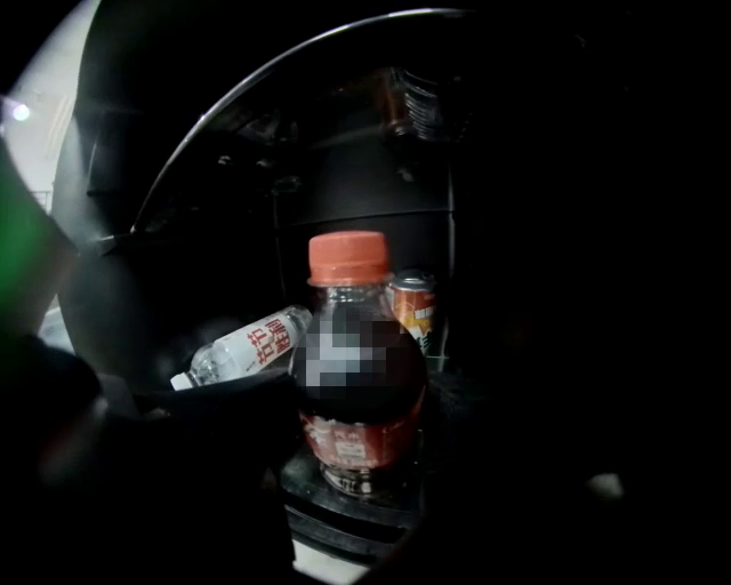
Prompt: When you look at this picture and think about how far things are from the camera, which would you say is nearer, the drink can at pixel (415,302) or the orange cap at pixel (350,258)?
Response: Going with the orange cap.

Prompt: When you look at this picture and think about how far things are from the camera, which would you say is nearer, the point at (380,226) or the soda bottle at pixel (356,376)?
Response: Going with the soda bottle at pixel (356,376).

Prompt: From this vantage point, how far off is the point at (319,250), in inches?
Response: Somewhere near 2.5in.

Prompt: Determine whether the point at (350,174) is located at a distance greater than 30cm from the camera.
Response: No

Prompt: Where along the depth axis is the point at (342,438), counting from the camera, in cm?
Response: Approximately 6.1cm.

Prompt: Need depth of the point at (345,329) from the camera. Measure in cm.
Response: 6.7cm, roughly.

